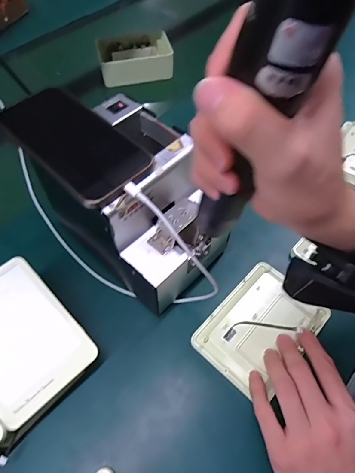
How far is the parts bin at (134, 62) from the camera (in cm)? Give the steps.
Opposite edges: (100, 64), (173, 53)
Physical size ≈ 15.1 cm
Size in pixels = √((173 − 100)² + (64 − 53)²) = 74 px
Focal length ≈ 330 px
Distance from the camera = focal length × physical size / size in pixels = 330 × 15.1 / 74 = 67.3 cm
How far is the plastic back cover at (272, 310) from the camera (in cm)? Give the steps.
Opposite edges: (282, 274), (213, 366)
Physical size ≈ 12.6 cm
Size in pixels = √((282 − 213)² + (366 − 274)²) = 115 px
Distance from the camera = focal length × physical size / size in pixels = 330 × 12.6 / 115 = 36.2 cm
